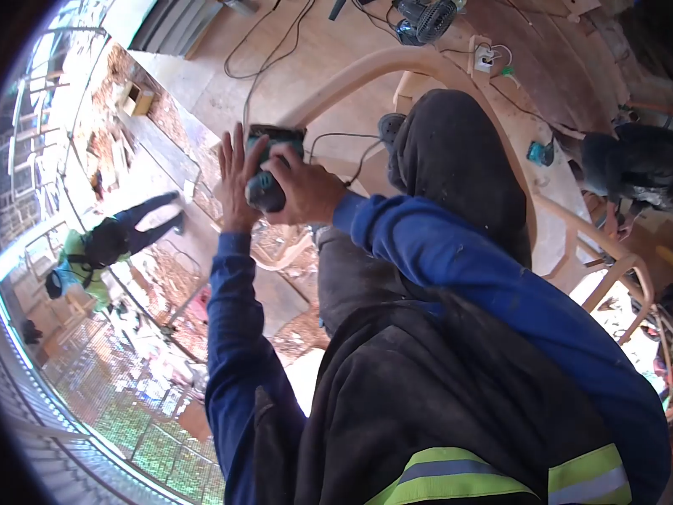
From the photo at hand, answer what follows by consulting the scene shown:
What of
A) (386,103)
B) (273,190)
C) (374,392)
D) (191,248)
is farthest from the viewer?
(191,248)

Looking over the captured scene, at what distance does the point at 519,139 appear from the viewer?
876mm

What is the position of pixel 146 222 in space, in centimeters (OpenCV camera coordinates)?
(-205.3, -32.3, 220.8)

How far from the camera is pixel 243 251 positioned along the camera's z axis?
0.392 meters

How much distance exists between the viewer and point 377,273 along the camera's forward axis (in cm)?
47.7

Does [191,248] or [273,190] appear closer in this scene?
[273,190]

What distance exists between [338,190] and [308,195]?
0.168 feet

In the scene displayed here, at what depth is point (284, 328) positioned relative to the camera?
102.20 inches

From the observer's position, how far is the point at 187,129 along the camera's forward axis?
1769 millimetres

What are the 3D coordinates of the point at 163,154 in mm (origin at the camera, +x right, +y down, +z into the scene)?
(-1643, -900, 1878)

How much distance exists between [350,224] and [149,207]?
2467 mm

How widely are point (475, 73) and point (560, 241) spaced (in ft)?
3.369

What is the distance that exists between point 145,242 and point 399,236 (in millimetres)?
2321

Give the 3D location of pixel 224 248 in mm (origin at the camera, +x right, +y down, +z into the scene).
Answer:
(-181, -8, 390)

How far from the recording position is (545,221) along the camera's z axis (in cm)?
108.1

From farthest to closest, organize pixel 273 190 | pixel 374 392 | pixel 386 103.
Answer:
pixel 386 103 > pixel 273 190 > pixel 374 392

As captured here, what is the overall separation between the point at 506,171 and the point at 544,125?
109.5 centimetres

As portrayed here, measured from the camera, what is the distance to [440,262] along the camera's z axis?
0.273 meters

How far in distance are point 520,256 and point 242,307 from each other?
1.320ft

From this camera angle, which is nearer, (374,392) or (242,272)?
(374,392)

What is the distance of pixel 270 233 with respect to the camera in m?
2.142

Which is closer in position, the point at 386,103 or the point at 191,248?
the point at 386,103

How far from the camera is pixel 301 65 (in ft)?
2.882
